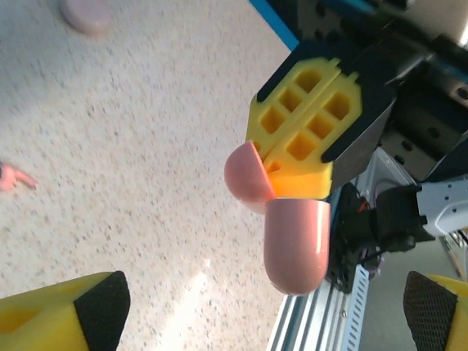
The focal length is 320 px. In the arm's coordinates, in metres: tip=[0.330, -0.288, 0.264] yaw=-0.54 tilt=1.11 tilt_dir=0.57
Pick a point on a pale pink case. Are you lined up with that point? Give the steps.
Pale pink case: at (86, 11)
Where the gripper would land if lowered straight down: (69, 312)
Gap right in the image ≈ -0.063 m (measured parallel to the ground, though from here the point appears right of the landing spot)
Gap up in the image ≈ 0.293 m
Image right, in the arm's axes = (cos(yaw), sin(yaw)) = (cos(-0.54), sin(-0.54)) = (0.858, -0.514)
Image up, in the arm's axes = (-sin(yaw), cos(yaw)) = (0.514, 0.858)
Move = gap right · image right + gap up · image up = -0.063 · (0.858, -0.514) + 0.293 · (0.514, 0.858) = (0.097, 0.284) m
Target = tip + move = (0.330, -0.288) + (0.097, 0.284) = (0.427, -0.004) m
Length of the move = √(0.097² + 0.284²) = 0.300 m
Lined up (within 0.02 m)? 0.300 ≥ 0.02, so no
